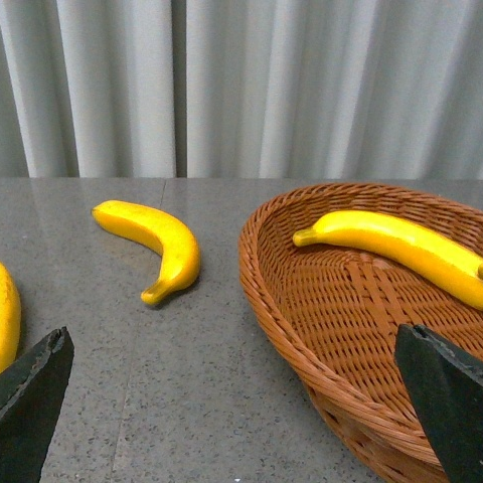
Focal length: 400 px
how far is the basket banana at (400, 248) in front of gripper along the direction its pointing
(Unit: mm) No need to be exact.
=> roughly 251 mm
Check: the basket banana at (400, 248) lies to the left of the end effector? Write 1 for yes and 0 for no.
=> 0
